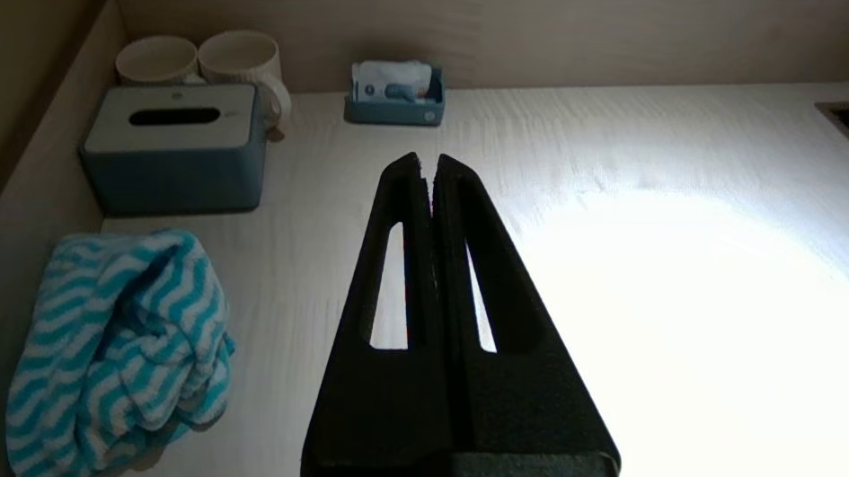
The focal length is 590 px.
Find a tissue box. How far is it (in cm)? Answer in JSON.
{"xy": [175, 143], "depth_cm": 54.2}
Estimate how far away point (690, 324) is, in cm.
53.1
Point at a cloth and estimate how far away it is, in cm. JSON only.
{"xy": [119, 384], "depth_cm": 39.0}
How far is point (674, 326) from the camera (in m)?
0.53
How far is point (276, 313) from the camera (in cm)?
52.5
